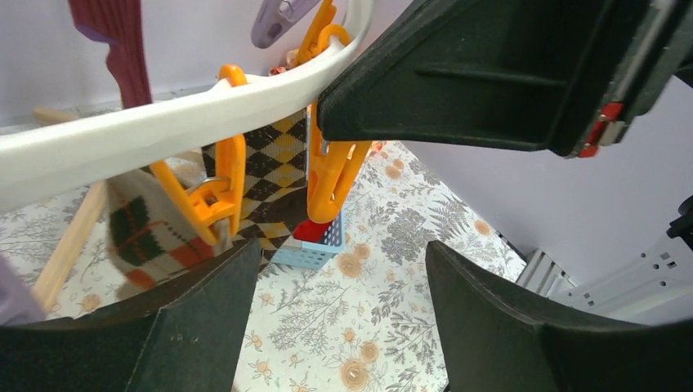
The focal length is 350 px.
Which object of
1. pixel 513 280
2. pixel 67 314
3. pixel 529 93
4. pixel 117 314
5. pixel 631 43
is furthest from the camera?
pixel 513 280

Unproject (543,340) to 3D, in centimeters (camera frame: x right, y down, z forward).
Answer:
(3.3, 2.4, 6.0)

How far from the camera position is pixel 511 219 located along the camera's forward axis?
837 millimetres

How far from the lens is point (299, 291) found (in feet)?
1.746

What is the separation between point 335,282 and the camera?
0.565 metres

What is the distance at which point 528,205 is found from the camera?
801mm

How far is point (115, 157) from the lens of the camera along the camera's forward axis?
0.237ft

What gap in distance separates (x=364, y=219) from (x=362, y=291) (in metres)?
0.152

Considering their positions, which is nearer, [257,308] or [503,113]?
[503,113]

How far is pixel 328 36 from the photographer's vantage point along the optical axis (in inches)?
5.34

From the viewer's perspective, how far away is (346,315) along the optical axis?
536 mm

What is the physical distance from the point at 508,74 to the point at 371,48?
46 mm

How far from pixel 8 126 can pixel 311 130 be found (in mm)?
622

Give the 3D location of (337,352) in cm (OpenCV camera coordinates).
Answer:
(-1.6, 21.6, 49.6)

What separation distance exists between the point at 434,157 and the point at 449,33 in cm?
80.8

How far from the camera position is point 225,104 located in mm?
88

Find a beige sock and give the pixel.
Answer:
[144,233]

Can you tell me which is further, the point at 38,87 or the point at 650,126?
the point at 650,126
